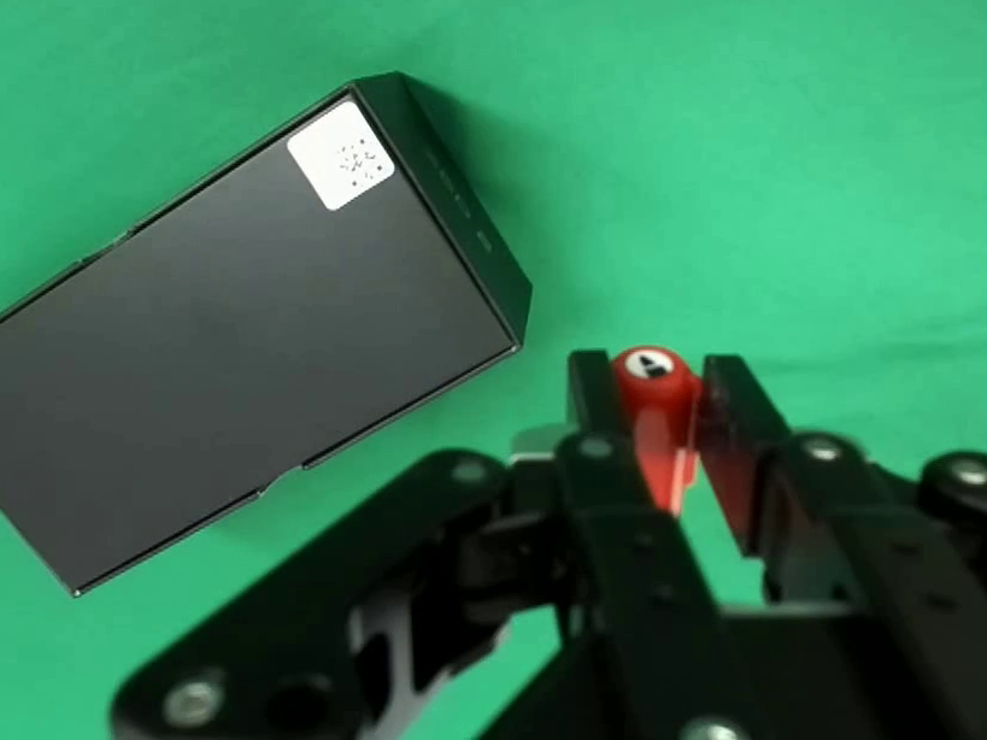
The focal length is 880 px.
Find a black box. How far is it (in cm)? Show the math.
Position in the image: (309, 295)
Edges: (144, 221), (296, 467)
Size in pixels = √((296 − 144)² + (467 − 221)²) = 289 px
Actual size ≈ 9.6 cm
Depth = focal length × actual size / size in pixels = 880 × 9.6 / 289 = 29.2 cm
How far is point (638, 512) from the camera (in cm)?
10.4
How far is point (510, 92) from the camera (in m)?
0.338
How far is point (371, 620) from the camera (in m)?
0.096
